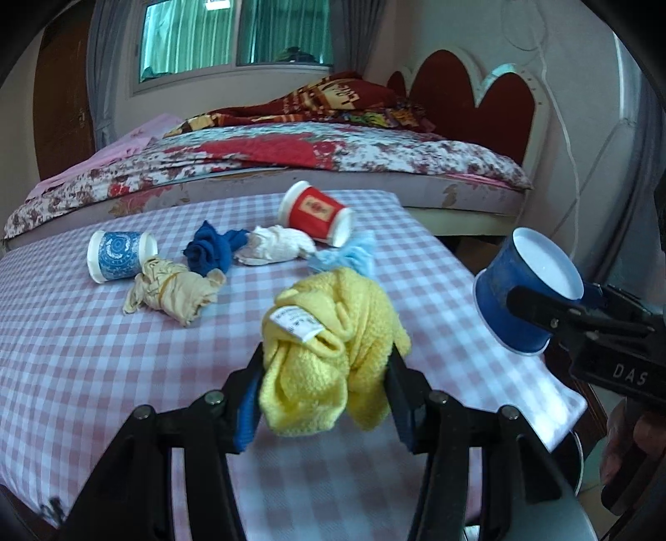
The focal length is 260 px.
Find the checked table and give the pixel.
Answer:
[83, 354]

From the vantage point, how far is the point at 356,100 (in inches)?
42.17

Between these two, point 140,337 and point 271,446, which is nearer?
point 271,446

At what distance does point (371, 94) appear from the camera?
1.071 m

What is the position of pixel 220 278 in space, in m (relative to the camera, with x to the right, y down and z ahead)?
(-0.105, -0.005, 0.240)

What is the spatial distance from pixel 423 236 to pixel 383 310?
29.7 centimetres

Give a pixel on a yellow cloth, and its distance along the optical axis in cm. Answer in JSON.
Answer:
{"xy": [329, 350], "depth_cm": 8.9}

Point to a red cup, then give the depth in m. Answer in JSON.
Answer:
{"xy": [314, 212], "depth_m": 0.299}

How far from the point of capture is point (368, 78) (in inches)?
58.62

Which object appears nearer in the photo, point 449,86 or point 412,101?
point 449,86

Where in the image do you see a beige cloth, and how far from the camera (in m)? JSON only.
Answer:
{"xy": [175, 287], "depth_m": 0.205}

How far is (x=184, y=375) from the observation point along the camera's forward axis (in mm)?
175

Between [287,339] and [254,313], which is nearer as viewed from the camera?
[287,339]

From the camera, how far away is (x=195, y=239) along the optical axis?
0.802 ft

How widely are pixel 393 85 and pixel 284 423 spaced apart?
6.889 ft

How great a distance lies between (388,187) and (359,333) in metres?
0.578

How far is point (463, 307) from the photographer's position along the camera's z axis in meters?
0.247

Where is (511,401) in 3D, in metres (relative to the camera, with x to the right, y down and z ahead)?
(0.159, 0.100, 0.158)

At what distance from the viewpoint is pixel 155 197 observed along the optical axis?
45.4 cm

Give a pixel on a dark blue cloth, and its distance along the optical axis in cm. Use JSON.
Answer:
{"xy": [212, 252], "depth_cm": 24.0}

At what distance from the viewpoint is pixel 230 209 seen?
1.340 ft

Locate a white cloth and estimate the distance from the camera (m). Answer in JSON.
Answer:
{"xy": [277, 246], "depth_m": 0.275}

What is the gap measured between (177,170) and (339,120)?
1.015m
